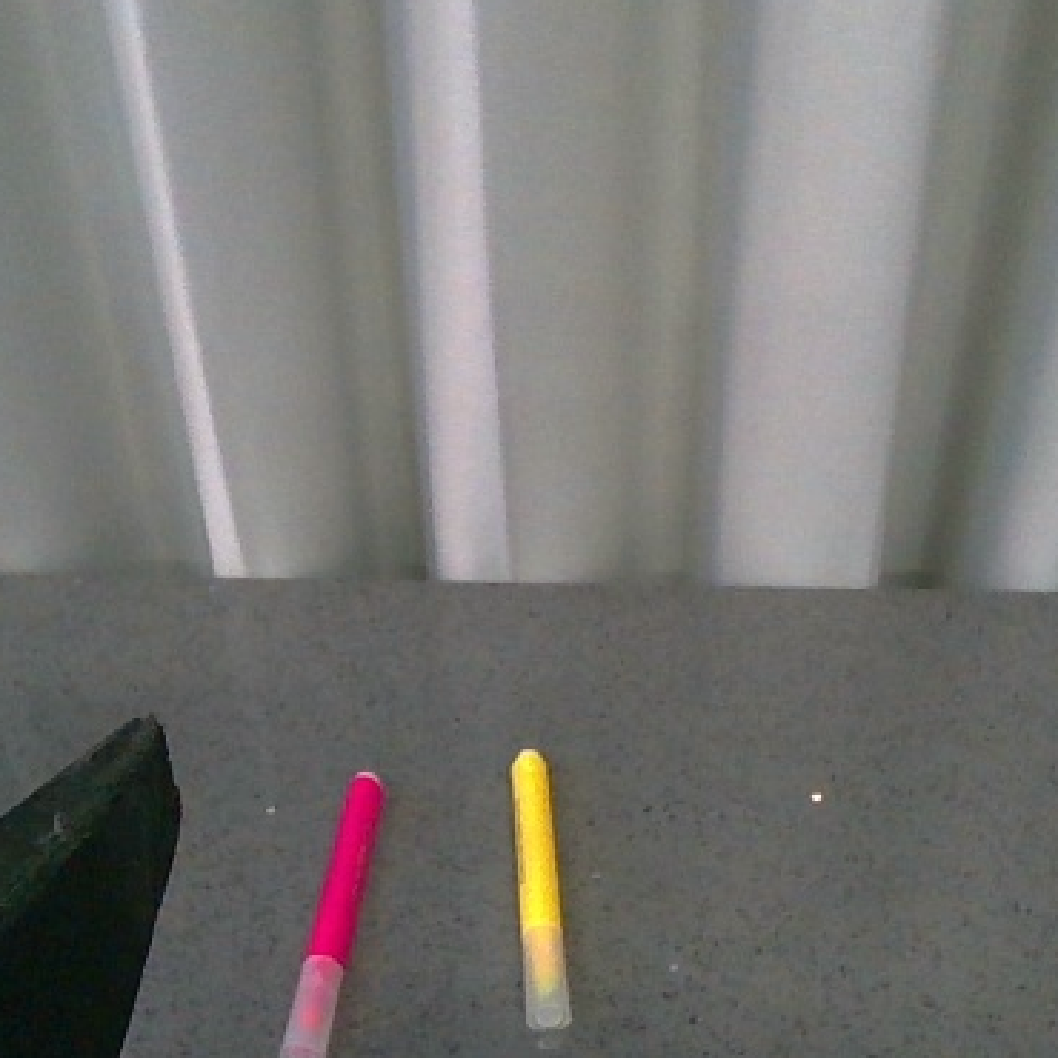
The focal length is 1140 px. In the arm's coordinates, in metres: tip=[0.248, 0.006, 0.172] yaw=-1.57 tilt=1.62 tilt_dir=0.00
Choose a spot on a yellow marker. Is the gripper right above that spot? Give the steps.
Yellow marker: at (539, 882)
Going straight down, the gripper lands: below the image
Gap right in the image ≈ -0.012 m
Gap up in the image ≈ 0.250 m
Image right, in the arm's axes = (cos(yaw), sin(yaw)) = (cos(-1.57), sin(-1.57)) = (0.001, -1.000)
Image up, in the arm's axes = (-sin(yaw), cos(yaw)) = (1.000, 0.001)
Move = gap right * image right + gap up * image up = -0.012 * (0.001, -1.000) + 0.250 * (1.000, 0.001) = (0.250, 0.012) m
Target = tip + move = (0.248, 0.006) + (0.250, 0.012) = (0.498, 0.018) m
Distance to move = sqrt(0.250^2 + 0.012^2) = 0.250 m
Lined up (within 0.02 m)? 0.250 >= 0.02, so no
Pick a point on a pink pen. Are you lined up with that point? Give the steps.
Pink pen: at (335, 925)
Going straight down, the gripper lands: below the image
Gap right in the image ≈ -0.089 m
Gap up in the image ≈ 0.229 m
Image right, in the arm's axes = (cos(yaw), sin(yaw)) = (cos(-1.57), sin(-1.57)) = (0.001, -1.000)
Image up, in the arm's axes = (-sin(yaw), cos(yaw)) = (1.000, 0.001)
Move = gap right * image right + gap up * image up = -0.089 * (0.001, -1.000) + 0.229 * (1.000, 0.001) = (0.229, 0.089) m
Target = tip + move = (0.248, 0.006) + (0.229, 0.089) = (0.477, 0.095) m
Distance to move = sqrt(0.229^2 + 0.089^2) = 0.246 m
Lined up (within 0.02 m)? 0.246 >= 0.02, so no
